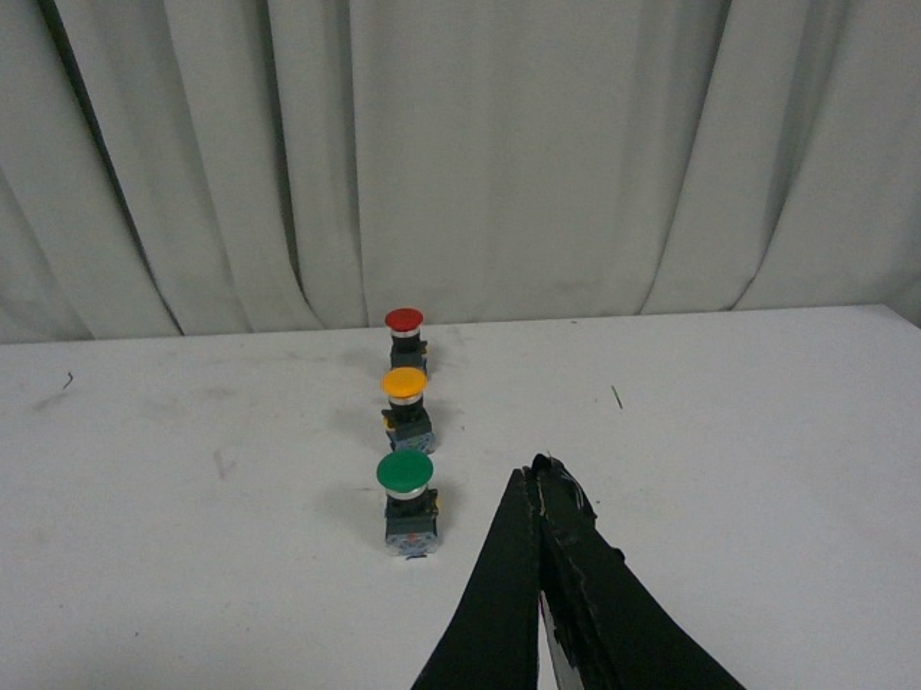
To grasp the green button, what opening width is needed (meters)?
Approx. 0.036 m
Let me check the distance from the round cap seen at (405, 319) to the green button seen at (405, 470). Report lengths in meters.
Approx. 0.212 m
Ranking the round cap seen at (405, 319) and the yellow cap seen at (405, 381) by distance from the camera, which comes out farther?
The round cap
